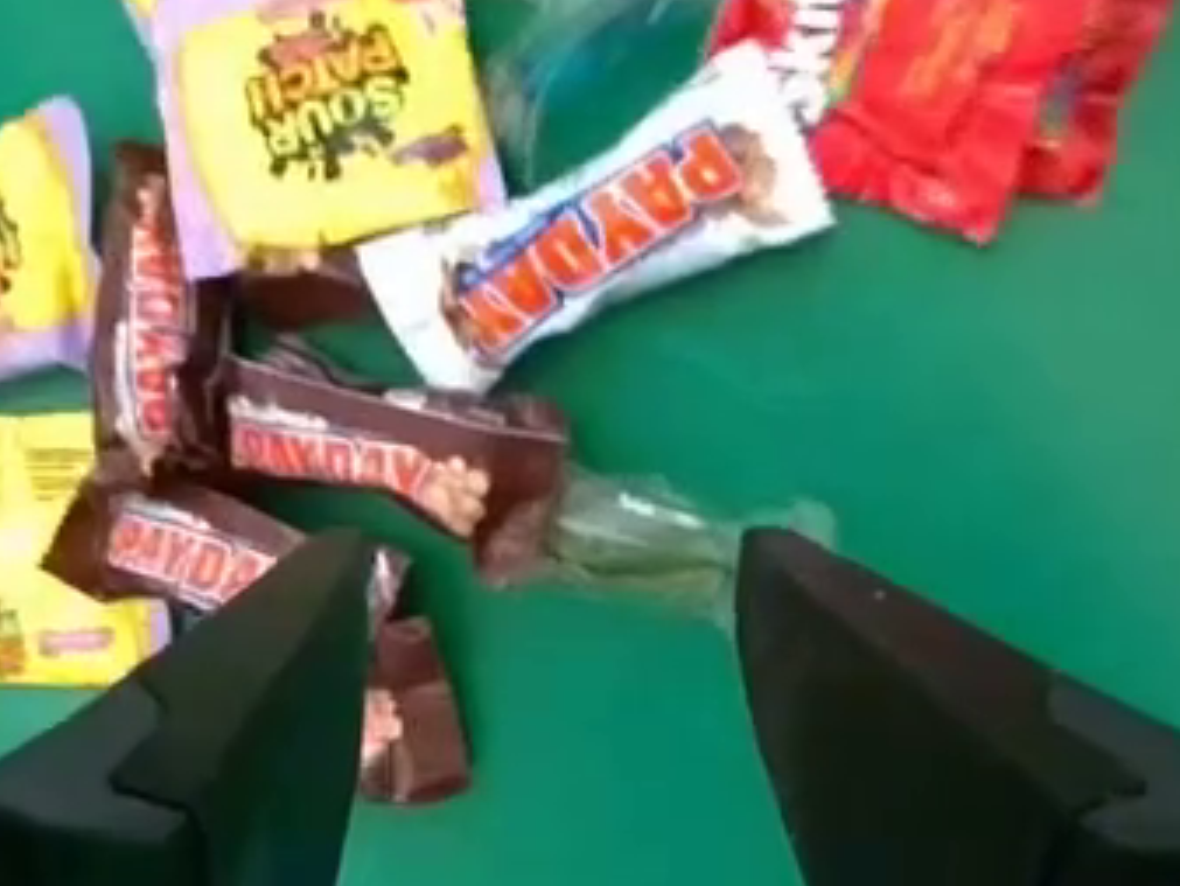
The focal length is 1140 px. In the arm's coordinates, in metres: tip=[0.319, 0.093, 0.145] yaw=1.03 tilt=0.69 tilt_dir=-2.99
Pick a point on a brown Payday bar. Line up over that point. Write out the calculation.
Brown Payday bar: at (463, 453)
Going straight down, the gripper lands at: (814, 584)
Offset right in the image ≈ -0.067 m
Offset up in the image ≈ 0.028 m
Image right, in the arm's axes = (cos(yaw), sin(yaw)) = (cos(1.03), sin(1.03)) = (0.515, 0.857)
Image up, in the arm's axes = (-sin(yaw), cos(yaw)) = (-0.857, 0.515)
Move = offset right · image right + offset up · image up = -0.067 · (0.515, 0.857) + 0.028 · (-0.857, 0.515) = (-0.059, -0.043) m
Target = tip + move = (0.319, 0.093) + (-0.059, -0.043) = (0.260, 0.050) m
Distance to move = √((-0.059)² + (-0.043)²) = 0.073 m
Already lined up (within 0.02 m)? 0.073 ≥ 0.02, so no
